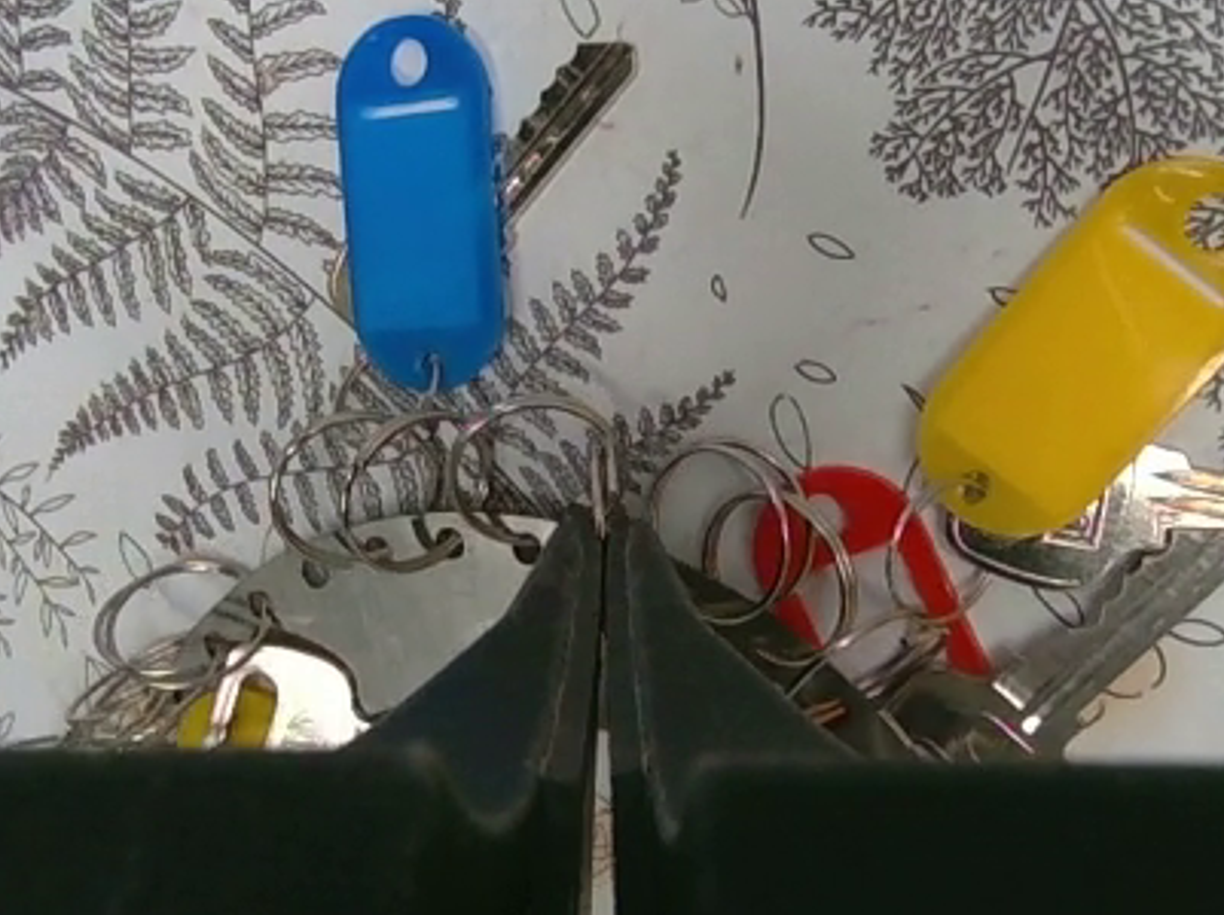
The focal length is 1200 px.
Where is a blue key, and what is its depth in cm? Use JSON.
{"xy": [419, 199], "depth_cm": 15.3}
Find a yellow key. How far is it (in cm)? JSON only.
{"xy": [1106, 346], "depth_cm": 13.3}
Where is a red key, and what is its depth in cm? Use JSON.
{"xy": [868, 556], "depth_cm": 15.0}
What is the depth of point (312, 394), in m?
0.172
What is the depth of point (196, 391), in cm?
17.8
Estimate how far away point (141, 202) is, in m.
0.175
